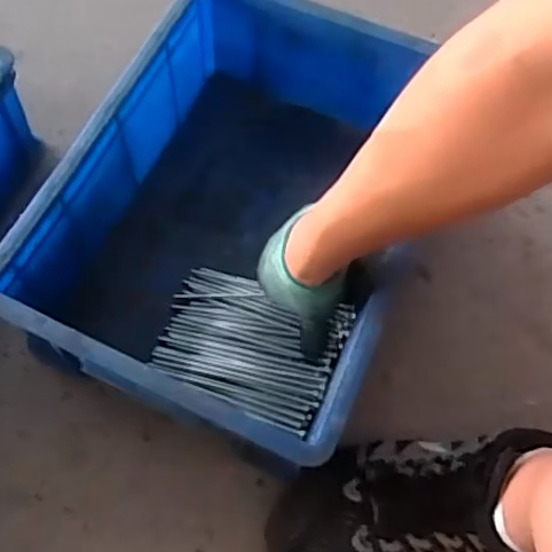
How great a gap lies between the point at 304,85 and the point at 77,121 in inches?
10.37

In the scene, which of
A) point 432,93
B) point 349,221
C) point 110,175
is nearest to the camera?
point 432,93

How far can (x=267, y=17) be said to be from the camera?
682 mm

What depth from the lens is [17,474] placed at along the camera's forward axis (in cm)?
58.2

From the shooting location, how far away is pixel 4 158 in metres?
0.679

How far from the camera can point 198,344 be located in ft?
2.127

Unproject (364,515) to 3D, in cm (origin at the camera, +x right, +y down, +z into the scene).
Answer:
(6.9, 18.7, 54.7)

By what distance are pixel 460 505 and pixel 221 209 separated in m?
0.355

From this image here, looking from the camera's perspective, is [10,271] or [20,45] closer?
[10,271]

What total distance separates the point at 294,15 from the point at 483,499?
473mm

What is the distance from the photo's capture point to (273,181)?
76.4 cm

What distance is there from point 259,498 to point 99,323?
210 millimetres

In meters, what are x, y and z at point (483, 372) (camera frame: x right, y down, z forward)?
(0.201, 0.092, 0.673)

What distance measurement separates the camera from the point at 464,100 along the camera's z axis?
13.39 inches

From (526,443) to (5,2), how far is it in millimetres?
746

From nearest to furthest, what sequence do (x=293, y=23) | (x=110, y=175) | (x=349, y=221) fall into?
(x=349, y=221)
(x=110, y=175)
(x=293, y=23)

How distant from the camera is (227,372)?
2.082 feet

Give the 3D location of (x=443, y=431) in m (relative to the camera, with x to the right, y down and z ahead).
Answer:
(0.151, 0.139, 0.629)

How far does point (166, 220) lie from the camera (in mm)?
670

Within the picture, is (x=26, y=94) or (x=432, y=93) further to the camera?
(x=26, y=94)

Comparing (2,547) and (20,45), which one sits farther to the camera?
(20,45)

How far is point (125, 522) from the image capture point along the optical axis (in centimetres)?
58.5

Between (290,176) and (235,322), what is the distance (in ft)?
0.645
